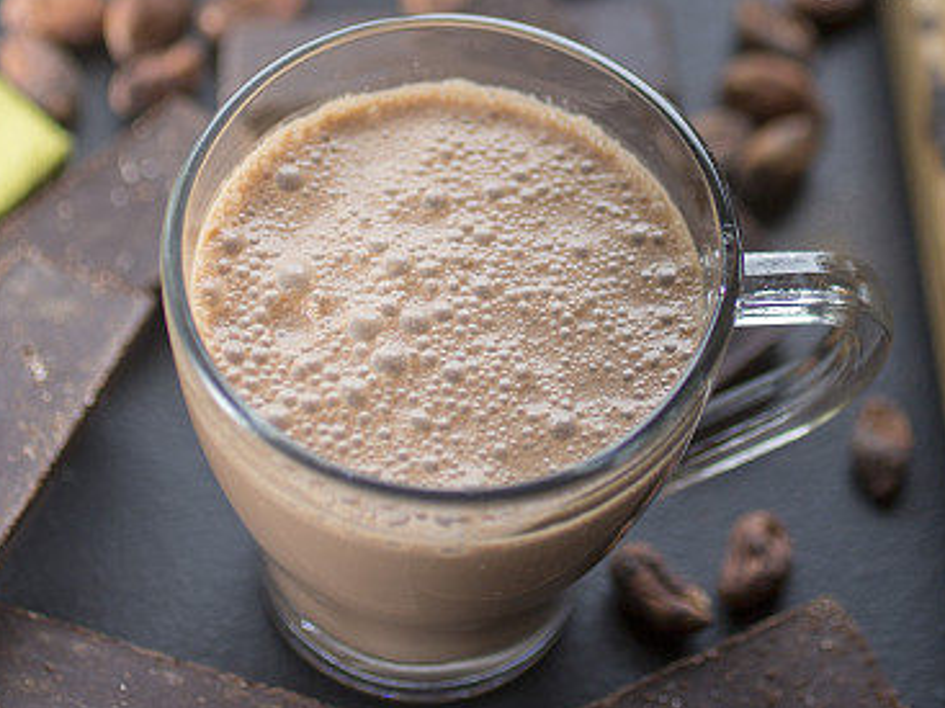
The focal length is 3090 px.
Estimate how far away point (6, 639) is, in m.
0.46
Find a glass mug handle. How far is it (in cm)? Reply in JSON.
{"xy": [804, 377], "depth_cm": 47.9}
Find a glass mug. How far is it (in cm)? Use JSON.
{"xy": [523, 536], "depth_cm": 42.6}
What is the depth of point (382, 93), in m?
0.47
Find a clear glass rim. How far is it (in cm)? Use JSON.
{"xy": [395, 485], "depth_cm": 40.9}
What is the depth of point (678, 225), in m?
0.46
